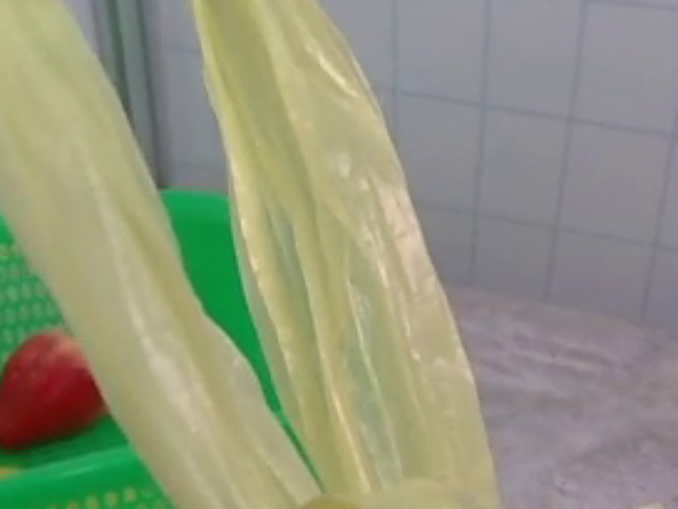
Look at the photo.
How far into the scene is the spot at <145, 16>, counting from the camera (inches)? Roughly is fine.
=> Looks like 33 in.
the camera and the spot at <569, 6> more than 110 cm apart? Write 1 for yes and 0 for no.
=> 0
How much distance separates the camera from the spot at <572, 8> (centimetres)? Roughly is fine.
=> The spot at <572, 8> sits about 70 cm away.
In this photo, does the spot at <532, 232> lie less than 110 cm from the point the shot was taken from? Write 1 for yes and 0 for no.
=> 1
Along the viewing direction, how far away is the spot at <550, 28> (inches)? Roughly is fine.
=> Roughly 28 in.
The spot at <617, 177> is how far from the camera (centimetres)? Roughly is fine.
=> Looks like 72 cm.
